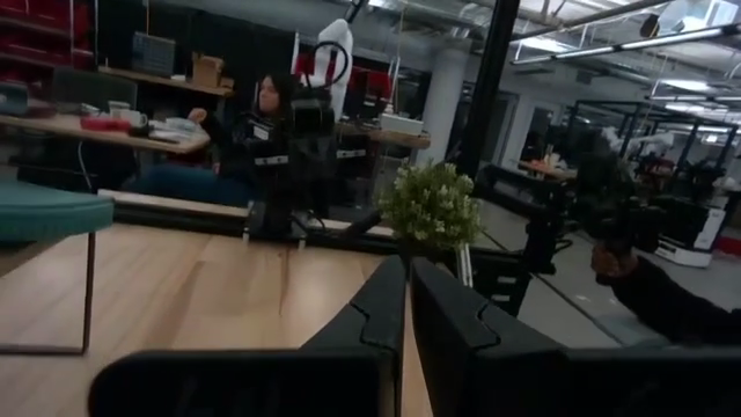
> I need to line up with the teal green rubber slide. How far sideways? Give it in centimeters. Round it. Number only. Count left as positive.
+23
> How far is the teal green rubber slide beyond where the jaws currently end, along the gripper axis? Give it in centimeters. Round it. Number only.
14
